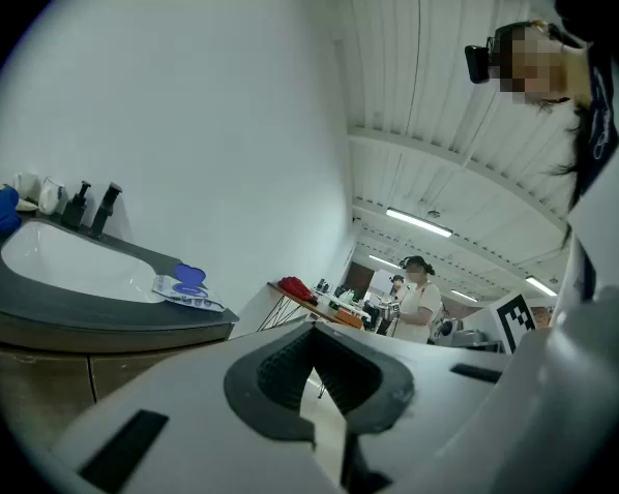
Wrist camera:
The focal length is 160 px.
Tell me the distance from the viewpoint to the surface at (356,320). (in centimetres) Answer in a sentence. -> The z-distance from the camera to the surface at (356,320) is 137.1 cm.
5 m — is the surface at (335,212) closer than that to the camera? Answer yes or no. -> yes
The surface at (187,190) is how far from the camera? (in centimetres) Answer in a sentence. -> From where the picture was taken, the surface at (187,190) is about 56.8 cm away.
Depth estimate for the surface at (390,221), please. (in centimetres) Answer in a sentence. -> The z-distance from the camera to the surface at (390,221) is 349.6 cm.
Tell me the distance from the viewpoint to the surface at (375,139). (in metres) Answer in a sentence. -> The z-distance from the camera to the surface at (375,139) is 1.678 m.
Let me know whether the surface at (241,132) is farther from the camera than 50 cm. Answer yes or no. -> yes
